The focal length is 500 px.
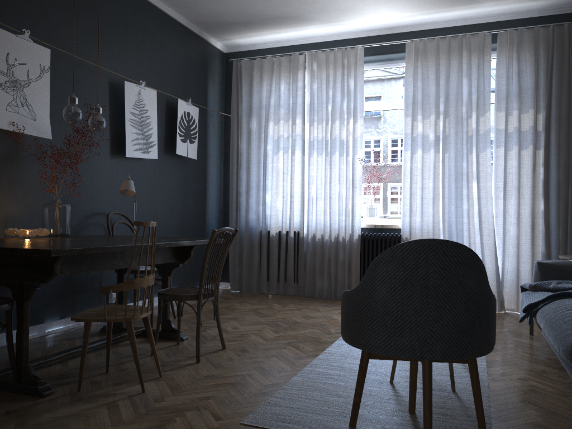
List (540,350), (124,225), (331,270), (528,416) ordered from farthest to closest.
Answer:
(331,270) → (124,225) → (540,350) → (528,416)

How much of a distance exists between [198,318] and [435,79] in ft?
11.8

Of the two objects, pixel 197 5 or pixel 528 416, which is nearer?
pixel 528 416

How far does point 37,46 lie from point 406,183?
3.59m

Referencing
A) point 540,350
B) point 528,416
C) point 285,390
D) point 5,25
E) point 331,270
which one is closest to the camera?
point 528,416

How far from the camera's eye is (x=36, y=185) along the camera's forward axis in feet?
11.7

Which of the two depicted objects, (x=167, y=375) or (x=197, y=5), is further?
(x=197, y=5)

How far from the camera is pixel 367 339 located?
1.95 m

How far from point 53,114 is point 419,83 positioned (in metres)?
3.54

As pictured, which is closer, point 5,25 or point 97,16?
point 5,25

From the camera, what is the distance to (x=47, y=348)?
325 centimetres

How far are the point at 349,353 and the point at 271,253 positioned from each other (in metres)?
2.64

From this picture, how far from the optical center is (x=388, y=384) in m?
2.65

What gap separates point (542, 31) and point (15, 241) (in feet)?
16.0

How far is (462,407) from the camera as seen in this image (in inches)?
91.3

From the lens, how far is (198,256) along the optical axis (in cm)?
568

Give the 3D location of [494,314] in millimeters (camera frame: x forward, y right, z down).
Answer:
(1966, 826, 367)

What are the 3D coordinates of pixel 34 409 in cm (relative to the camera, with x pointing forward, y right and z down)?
(222, -112, 84)

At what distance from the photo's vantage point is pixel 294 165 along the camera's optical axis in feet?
18.6

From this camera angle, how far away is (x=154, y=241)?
262 cm

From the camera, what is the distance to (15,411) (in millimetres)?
2196

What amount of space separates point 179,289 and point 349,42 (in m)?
3.70

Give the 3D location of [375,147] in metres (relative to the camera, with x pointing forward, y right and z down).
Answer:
(5.74, 1.04, -0.86)
